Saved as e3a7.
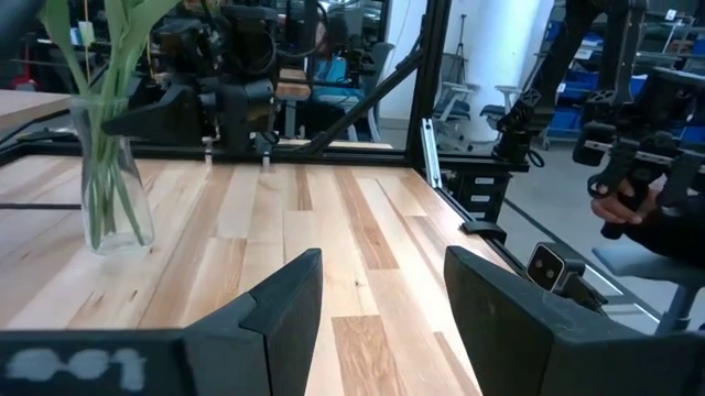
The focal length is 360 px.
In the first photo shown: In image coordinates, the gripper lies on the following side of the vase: right.
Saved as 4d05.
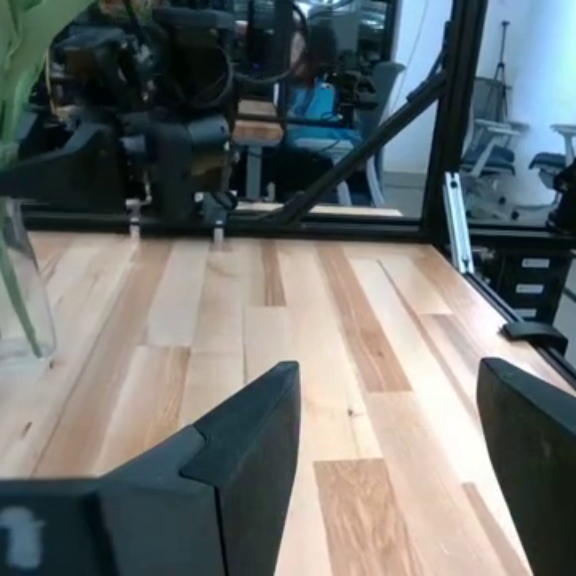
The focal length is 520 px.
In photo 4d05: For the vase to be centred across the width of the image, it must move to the right.
